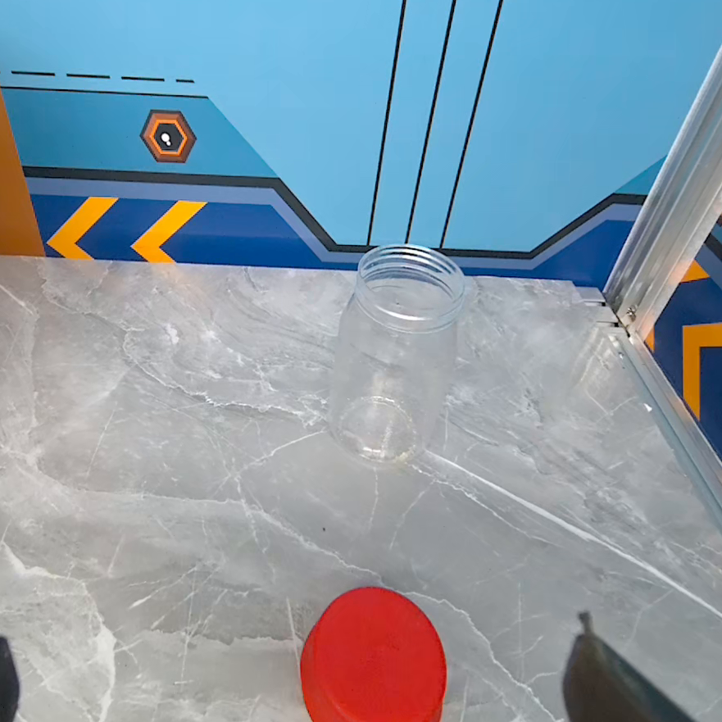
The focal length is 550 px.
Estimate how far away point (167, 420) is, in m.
0.399
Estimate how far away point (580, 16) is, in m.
0.419
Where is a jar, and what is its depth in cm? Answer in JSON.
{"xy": [408, 296], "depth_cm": 31.2}
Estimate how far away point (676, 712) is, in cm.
7.4
